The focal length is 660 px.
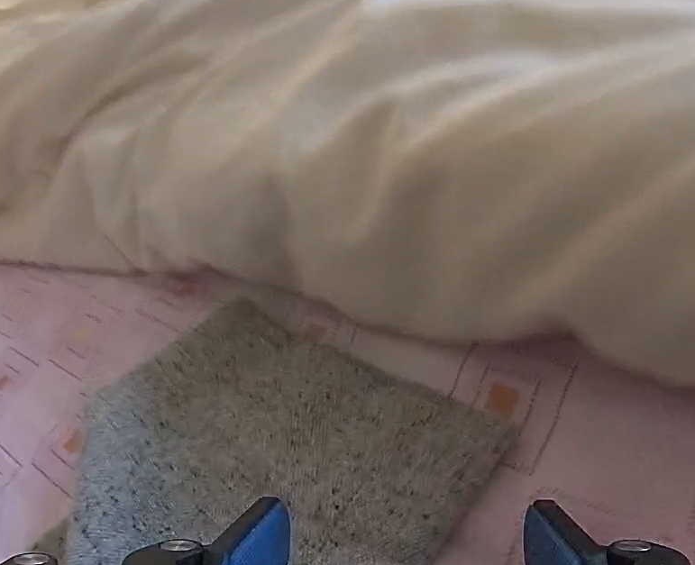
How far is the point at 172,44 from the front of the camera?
28.7 centimetres

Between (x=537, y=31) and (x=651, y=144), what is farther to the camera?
(x=537, y=31)

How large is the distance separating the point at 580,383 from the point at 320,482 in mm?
74

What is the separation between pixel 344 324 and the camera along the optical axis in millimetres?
216

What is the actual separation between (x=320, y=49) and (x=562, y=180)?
10.8cm

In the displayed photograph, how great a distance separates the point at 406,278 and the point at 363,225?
0.02 metres

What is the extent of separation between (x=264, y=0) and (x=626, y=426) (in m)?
0.22

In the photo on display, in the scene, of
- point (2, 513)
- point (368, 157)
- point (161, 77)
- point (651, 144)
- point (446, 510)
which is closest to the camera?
point (651, 144)

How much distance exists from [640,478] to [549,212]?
0.219 feet

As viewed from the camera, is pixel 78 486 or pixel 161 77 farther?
pixel 161 77

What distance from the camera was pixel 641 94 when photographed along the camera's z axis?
137 mm

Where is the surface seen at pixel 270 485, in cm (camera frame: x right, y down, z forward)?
(-2.1, 5.5, 17.6)

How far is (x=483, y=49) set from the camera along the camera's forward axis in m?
0.18

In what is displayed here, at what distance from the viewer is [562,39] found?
0.17m

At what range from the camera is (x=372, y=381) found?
191 mm

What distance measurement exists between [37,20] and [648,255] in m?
0.56

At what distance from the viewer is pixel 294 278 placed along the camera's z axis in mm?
219

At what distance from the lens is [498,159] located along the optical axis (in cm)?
15.2

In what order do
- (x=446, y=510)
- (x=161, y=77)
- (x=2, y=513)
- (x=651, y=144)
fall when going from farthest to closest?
(x=161, y=77), (x=2, y=513), (x=446, y=510), (x=651, y=144)

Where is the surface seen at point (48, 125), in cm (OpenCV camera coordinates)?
(-15.7, -8.5, 32.1)

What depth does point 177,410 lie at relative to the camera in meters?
0.21

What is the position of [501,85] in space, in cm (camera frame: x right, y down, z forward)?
(3.8, -5.1, 16.2)

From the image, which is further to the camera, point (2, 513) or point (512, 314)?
point (2, 513)
